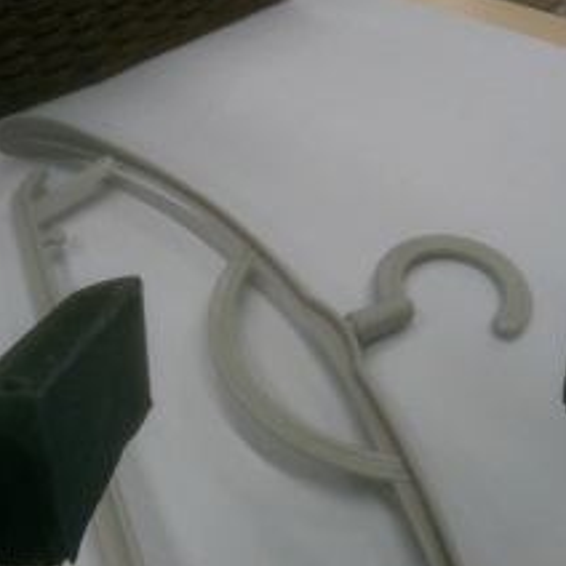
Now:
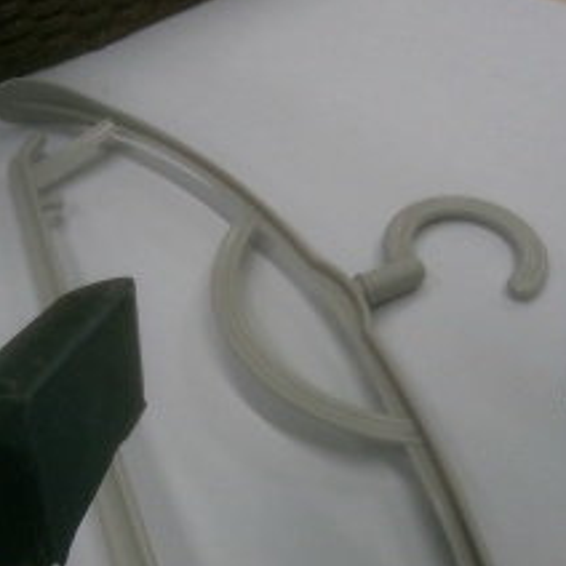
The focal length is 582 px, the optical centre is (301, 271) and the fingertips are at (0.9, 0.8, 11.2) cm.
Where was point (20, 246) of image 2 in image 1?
[21, 280]
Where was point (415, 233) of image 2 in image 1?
[404, 271]
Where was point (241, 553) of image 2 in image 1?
out of view
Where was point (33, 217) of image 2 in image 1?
[35, 251]
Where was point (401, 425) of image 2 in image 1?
[390, 463]
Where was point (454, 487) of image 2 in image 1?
[439, 522]
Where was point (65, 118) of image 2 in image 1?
[66, 153]
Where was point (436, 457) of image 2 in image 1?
[423, 494]
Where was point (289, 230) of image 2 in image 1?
[283, 268]
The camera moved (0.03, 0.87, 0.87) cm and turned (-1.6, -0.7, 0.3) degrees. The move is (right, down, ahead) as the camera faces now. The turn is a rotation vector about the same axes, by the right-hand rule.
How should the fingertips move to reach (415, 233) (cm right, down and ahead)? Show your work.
Same point in image 1: (404, 271)
Lens distortion: small
Corrected for the turn = (404, 271) rotated by (1.6, 0.7, -0.3) degrees = (411, 254)
Shift in y = 254 - 233 = 21 px
Pixels from centre = 254 - 271 = -17 px
Depth = (focal length * move down - pixels from centre * move ahead) / shift = (582 * 0.87 - (-17) * 0.87) / 21 = (506.34 - (-14.79)) / 21 = 521.13 / 21 = 24.8 cm
Right of the camera = (x - centre x) * depth / focal length = (415 - 301) * 24.8 / 582 = 4.9 cm
Down from the camera = (y - centre y) * depth / focal length = (233 - 271) * 24.8 / 582 = -1.6 cm
Offset = (right, down, depth) - fingertips = (4.9, -1.6, 24.8) - (0.9, 0.8, 11.2) = (4.0, -2.4, 13.6) cm
Between the fingers? no
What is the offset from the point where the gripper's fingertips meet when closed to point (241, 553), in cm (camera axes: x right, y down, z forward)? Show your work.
Same point in image 1: out of view, so can't triangulate
Estimated depth: about 16.3 cm
Right of the camera = (x - centre x) * depth / focal length = (241 - 301) * 16.3 / 582 = -1.7 cm
Down from the camera = (y - centre y) * depth / focal length = (553 - 271) * 16.3 / 582 = 7.9 cm
Offset = (right, down, depth) - fingertips = (-1.7, 7.9, 16.3) - (0.9, 0.8, 11.2) = (-2.6, 7.1, 5.1) cm
Between the fingers? no
